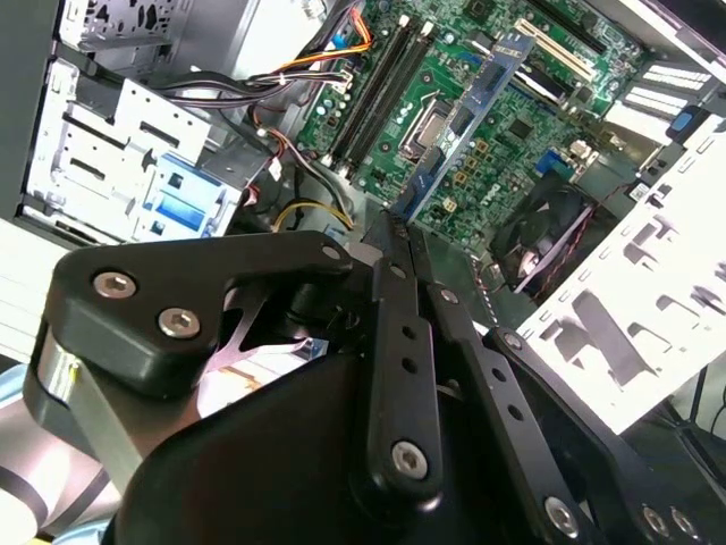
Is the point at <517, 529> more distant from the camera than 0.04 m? yep
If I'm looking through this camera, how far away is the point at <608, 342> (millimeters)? 479 mm
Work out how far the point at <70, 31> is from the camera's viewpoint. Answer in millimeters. 275 mm
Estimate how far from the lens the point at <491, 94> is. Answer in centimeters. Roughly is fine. 17 cm
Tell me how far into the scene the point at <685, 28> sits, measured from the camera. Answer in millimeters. 262 mm
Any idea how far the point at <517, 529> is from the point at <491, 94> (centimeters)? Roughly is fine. 15 cm
